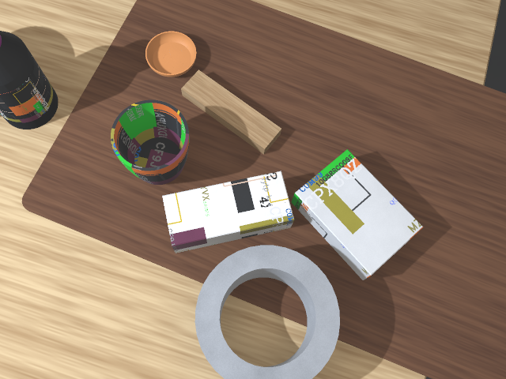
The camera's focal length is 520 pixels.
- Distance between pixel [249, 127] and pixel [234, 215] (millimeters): 95
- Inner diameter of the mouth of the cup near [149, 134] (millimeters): 60
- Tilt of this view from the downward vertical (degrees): 19
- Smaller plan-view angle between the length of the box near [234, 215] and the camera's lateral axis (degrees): 13
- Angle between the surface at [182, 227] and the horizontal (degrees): 0
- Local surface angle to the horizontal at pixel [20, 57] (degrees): 59
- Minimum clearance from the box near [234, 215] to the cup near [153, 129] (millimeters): 15
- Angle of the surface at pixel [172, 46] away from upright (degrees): 90
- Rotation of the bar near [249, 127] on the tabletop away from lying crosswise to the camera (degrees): 37
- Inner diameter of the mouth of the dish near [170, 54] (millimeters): 48
